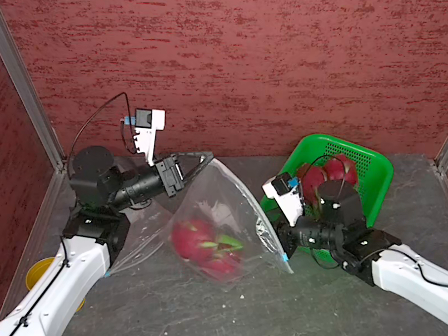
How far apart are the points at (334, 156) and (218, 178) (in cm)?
53.7
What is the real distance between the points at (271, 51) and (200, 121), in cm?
28.9
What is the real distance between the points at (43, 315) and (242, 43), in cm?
74.7
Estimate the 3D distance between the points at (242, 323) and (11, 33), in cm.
87.0
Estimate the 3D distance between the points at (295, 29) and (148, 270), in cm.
67.8
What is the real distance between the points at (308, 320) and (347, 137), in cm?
55.8
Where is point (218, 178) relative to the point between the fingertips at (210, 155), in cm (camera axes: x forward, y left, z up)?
2.3, -1.2, -3.8
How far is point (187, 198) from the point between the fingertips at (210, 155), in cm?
11.5
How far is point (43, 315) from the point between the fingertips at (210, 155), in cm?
36.0
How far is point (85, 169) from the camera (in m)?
0.570
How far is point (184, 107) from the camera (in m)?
1.117
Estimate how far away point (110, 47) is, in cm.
97.9
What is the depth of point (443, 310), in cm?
52.0
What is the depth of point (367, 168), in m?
1.150
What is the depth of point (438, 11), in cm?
91.1
